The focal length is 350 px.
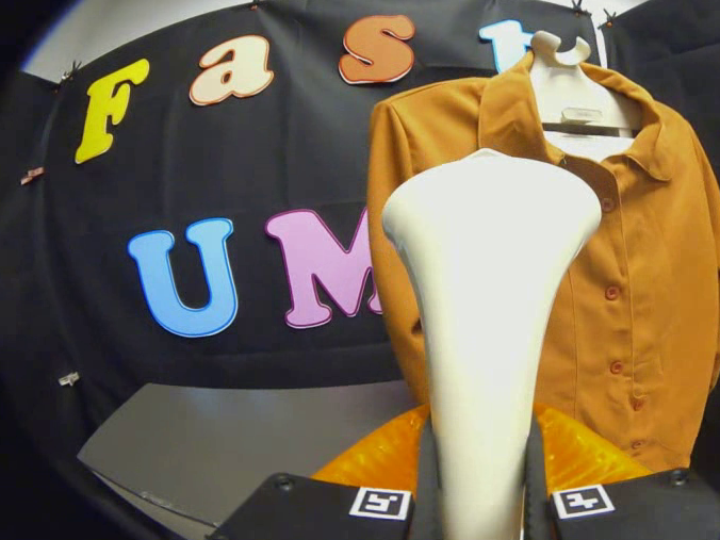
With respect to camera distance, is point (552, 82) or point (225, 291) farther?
point (225, 291)

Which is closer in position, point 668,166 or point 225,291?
point 668,166

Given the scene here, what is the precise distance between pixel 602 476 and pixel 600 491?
1.5cm

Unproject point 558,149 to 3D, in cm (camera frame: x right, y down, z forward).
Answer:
(17.5, -13.0, 26.4)

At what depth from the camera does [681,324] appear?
26.6 centimetres

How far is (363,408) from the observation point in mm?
418

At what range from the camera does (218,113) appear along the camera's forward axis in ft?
2.491

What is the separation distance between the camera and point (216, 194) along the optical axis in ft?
2.609

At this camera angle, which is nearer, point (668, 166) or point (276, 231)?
point (668, 166)

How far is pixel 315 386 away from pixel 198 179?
660 millimetres

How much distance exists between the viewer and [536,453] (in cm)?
8.4

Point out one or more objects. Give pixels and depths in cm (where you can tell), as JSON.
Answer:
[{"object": "white hanger", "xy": [563, 76]}, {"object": "white garment steamer", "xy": [483, 283]}, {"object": "orange button-up shirt", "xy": [647, 262], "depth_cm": 27.1}]

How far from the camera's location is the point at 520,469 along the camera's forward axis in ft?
0.301

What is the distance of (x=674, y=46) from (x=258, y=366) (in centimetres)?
154.9

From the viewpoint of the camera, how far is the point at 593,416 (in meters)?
0.282

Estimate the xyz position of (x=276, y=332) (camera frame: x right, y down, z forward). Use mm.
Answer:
(-220, 177, 859)

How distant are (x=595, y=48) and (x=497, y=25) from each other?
41.6 cm

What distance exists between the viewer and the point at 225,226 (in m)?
0.809
